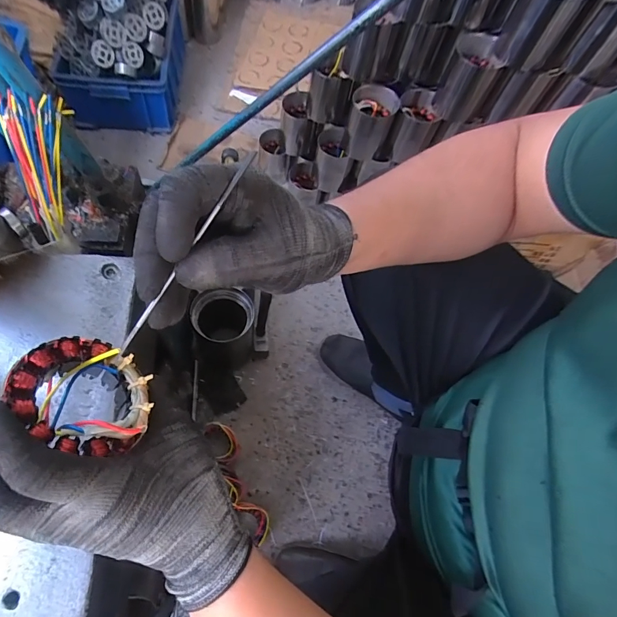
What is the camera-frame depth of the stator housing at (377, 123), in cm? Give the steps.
Edge pixels: (381, 85), (355, 160)
Physical span across the view ≈ 16.3 cm
Span in pixels = sqrt((381 - 355)^2 + (160 - 85)^2) = 79 px
Focal length ≈ 390 px
Depth = focal length * physical span / span in pixels = 390 * 16.3 / 79 = 80.5 cm
